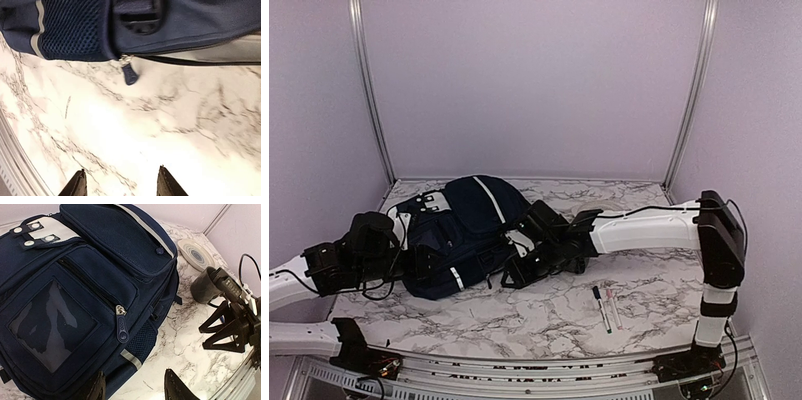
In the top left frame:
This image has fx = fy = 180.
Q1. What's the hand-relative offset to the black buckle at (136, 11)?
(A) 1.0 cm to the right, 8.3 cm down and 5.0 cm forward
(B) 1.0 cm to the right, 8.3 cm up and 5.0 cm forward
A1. (B) 1.0 cm to the right, 8.3 cm up and 5.0 cm forward

